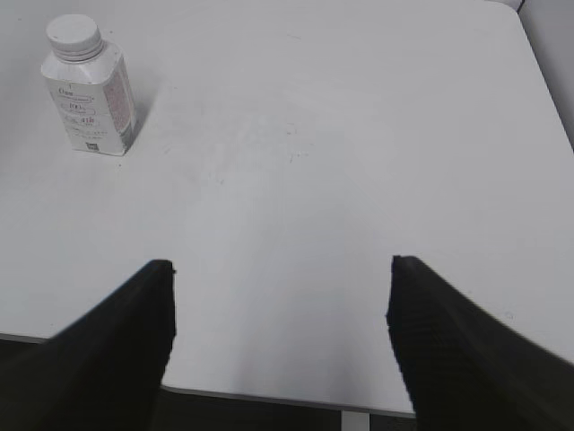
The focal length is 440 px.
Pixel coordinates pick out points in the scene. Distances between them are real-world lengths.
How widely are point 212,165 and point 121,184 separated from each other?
88mm

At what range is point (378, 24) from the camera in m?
0.62

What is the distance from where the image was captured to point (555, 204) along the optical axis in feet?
1.49

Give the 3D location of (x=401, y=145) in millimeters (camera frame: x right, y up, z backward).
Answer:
(124, 60, -486)

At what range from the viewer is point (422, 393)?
0.10m

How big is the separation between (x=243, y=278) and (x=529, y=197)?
0.999ft

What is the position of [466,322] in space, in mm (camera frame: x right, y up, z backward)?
(34, -24, -85)

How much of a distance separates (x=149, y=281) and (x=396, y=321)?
2.48 inches

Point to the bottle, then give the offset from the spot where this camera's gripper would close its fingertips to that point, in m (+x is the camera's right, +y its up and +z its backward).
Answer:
(91, 104), offset (-0.172, 0.108, -0.267)

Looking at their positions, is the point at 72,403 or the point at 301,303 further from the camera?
the point at 301,303

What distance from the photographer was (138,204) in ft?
1.36

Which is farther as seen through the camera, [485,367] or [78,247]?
[78,247]

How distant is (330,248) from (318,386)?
120mm

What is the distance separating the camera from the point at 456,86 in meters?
0.55

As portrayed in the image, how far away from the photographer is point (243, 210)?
0.42m

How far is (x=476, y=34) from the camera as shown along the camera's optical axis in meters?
0.62

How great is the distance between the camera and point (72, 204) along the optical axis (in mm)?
409

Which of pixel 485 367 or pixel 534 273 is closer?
pixel 485 367
